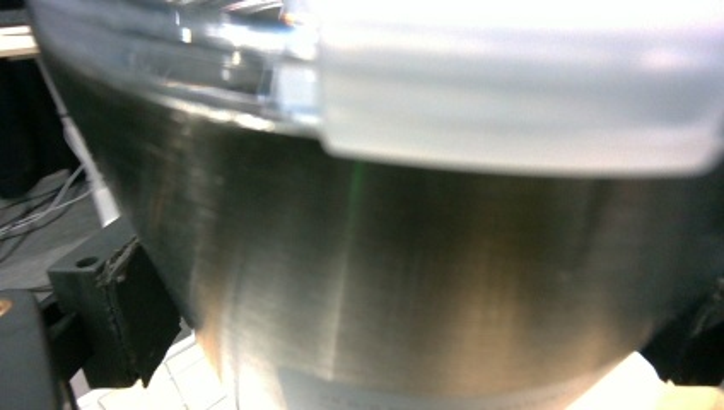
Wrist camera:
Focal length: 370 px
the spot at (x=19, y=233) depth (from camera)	1.57m
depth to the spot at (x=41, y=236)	1.56m
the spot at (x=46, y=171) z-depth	1.72m
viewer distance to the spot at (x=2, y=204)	1.67m
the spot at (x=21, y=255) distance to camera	1.48m
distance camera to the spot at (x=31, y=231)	1.58m
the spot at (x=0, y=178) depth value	1.59m
